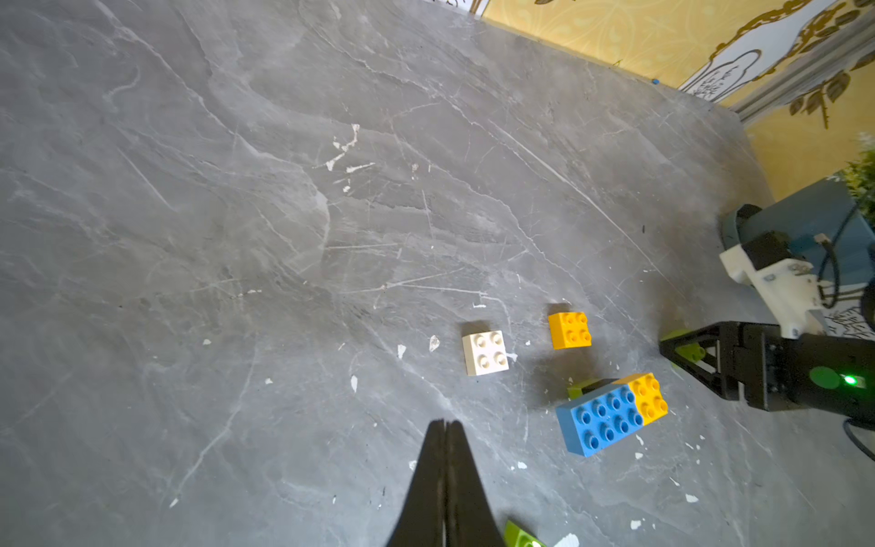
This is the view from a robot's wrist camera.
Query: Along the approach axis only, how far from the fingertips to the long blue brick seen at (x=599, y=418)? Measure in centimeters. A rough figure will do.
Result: It's 9 cm.
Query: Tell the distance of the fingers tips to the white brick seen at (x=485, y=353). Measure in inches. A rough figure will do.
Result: Roughly 7 in.
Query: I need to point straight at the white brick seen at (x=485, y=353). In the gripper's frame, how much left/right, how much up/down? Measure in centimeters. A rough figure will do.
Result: Aligning the claw with the white brick seen at (x=485, y=353) in the gripper's own frame takes 4 cm right and 9 cm down.
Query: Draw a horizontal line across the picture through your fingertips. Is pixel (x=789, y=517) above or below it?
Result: Pixel (x=789, y=517) appears below the fingertips in the picture.
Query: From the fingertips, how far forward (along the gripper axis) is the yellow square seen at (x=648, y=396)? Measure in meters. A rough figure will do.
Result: The yellow square seen at (x=648, y=396) is 0.12 m ahead.
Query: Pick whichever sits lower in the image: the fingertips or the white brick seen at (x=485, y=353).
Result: The fingertips are lower in the image.
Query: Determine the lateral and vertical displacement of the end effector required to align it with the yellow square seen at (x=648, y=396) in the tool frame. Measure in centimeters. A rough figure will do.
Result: To center the yellow square seen at (x=648, y=396) on the tool axis, the gripper moves 17 cm right and 12 cm down.
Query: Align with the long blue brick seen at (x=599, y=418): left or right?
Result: Looks like right.
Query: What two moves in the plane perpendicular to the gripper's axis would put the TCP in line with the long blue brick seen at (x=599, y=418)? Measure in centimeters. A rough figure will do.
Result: In the end effector's frame, pointing the fingers straight at the long blue brick seen at (x=599, y=418) calls for a shift of 12 cm right and 11 cm down.
